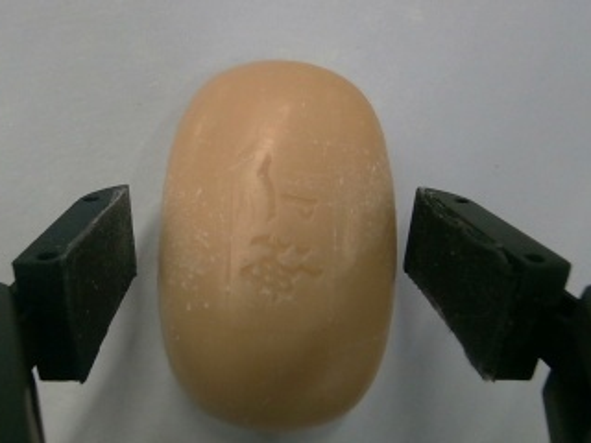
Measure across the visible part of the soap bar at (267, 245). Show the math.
Physical size: about 5.1 cm
Endpoints: (161, 245), (396, 245)
Size in the image = 396 - 161 = 235 px
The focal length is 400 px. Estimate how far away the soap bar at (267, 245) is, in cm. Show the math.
Depth = focal length * physical size / size in the image = 400 * 5.1 / 235 = 8.7 cm
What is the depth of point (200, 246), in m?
0.091
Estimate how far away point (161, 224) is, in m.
0.091
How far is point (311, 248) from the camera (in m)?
0.088
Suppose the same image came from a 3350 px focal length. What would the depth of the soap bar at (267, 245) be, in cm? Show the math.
Depth = focal length * physical size / size in the image = 3350 * 5.1 / 235 = 72.7 cm
